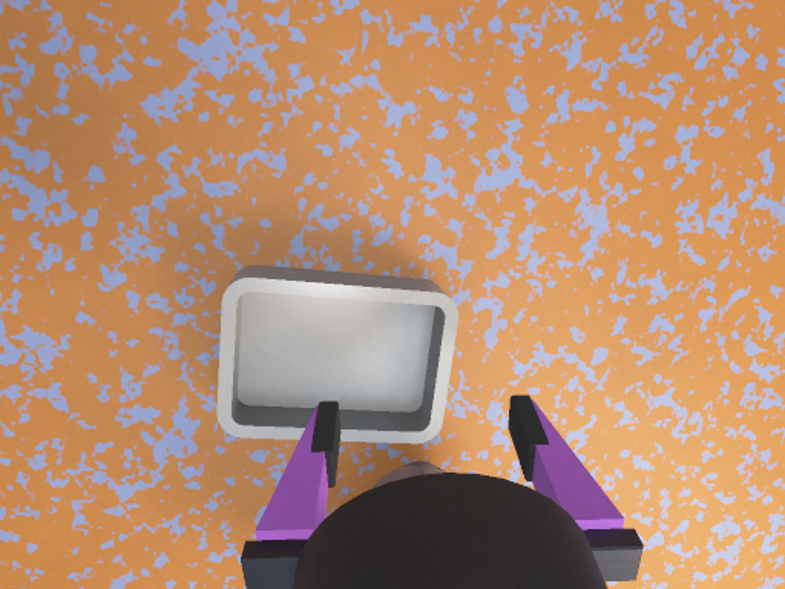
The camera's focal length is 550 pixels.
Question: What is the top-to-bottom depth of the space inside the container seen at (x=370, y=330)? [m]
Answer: 0.018

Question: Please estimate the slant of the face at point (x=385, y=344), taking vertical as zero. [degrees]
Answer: 90

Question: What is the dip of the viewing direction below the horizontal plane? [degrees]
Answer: 73

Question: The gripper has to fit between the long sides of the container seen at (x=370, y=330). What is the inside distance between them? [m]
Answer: 0.055

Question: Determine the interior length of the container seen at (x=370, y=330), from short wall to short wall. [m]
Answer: 0.081

